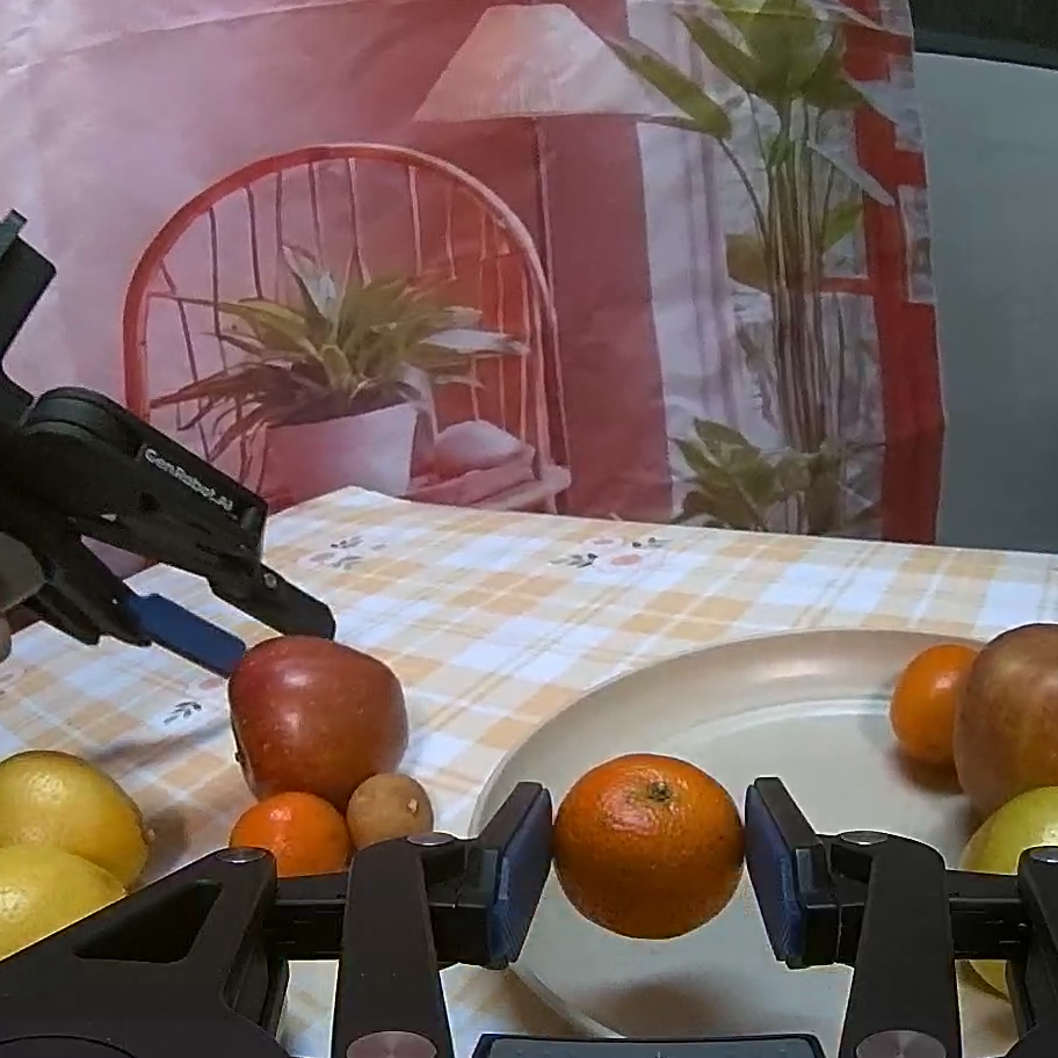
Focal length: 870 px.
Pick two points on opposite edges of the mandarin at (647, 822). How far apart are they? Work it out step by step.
Actual size: about 3.0 cm
Opposite edges: (647, 754), (647, 940)
Size in the image = 940 - 754 = 186 px
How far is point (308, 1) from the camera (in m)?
0.593
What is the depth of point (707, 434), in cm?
91.1
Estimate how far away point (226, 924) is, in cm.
7.2
